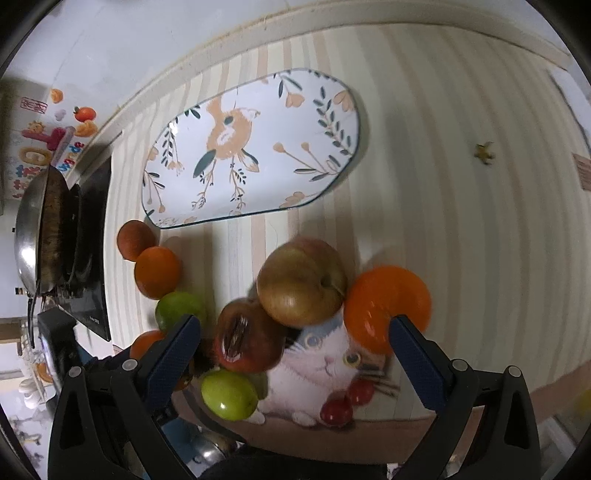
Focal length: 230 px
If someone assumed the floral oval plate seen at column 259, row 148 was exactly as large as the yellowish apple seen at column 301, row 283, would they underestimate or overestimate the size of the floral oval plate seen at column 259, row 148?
underestimate
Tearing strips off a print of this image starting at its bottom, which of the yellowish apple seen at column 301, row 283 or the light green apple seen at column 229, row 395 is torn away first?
the light green apple
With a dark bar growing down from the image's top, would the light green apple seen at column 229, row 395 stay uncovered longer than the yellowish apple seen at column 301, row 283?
yes
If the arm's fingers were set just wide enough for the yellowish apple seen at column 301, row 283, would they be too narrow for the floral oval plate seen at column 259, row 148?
yes
